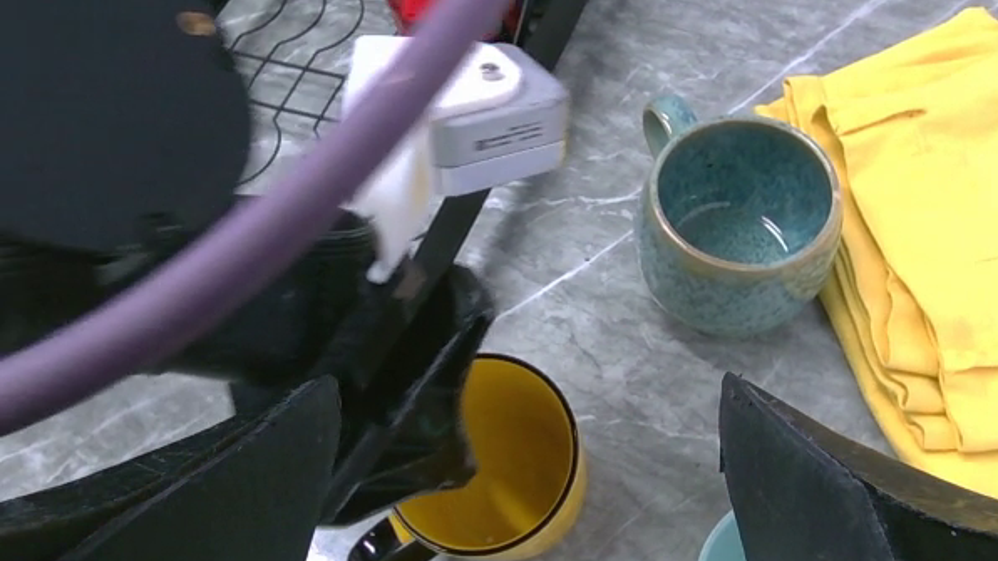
Which sideways direction, as seen in the image, moves the gripper toward the yellow cloth @ x=955, y=163?
Options: left | right
Answer: right
Would the fingertips move past the large teal mug with the gripper advancing 40 centimeters?
Options: No | Yes
Answer: Yes
Getting the yellow cloth @ x=955, y=163 to the large teal mug means moving it which way on screen, right or left?
Options: right | left
Answer: left
